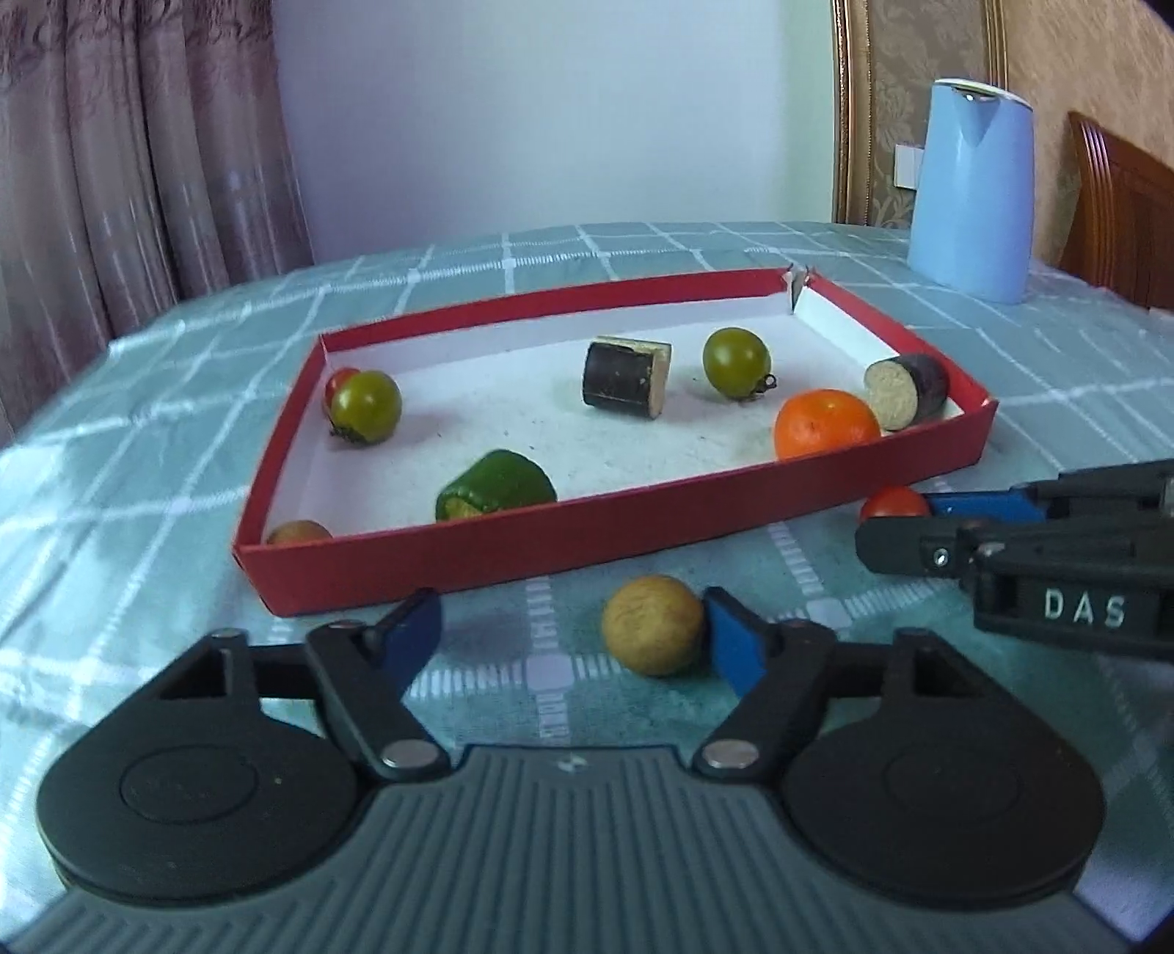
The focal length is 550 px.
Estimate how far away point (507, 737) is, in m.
0.137
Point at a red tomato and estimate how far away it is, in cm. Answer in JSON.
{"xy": [894, 501], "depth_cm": 17.0}
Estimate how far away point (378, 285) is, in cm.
49.4
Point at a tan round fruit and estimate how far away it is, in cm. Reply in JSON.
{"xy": [654, 621], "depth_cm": 14.1}
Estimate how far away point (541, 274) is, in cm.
48.1
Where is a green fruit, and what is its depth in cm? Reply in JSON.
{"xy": [365, 405], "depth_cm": 24.6}
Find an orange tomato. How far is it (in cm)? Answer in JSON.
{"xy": [825, 419], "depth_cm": 20.0}
